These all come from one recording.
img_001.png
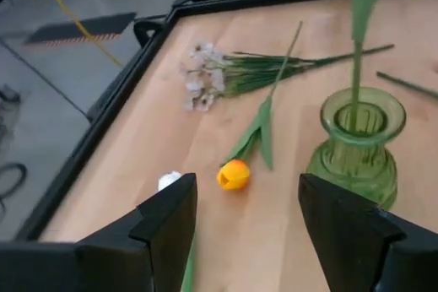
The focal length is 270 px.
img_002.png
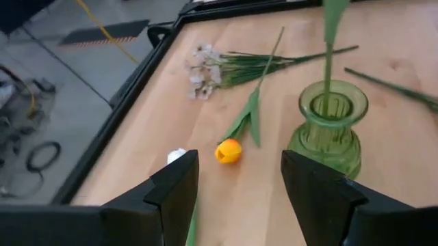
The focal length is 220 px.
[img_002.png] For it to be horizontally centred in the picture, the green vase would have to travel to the left.
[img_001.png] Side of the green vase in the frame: right.
